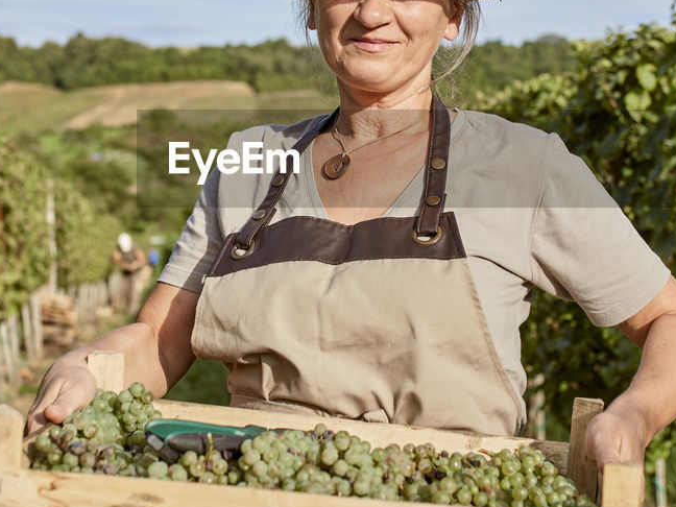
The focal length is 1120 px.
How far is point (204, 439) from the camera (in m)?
1.700
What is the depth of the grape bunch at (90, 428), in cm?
170.3
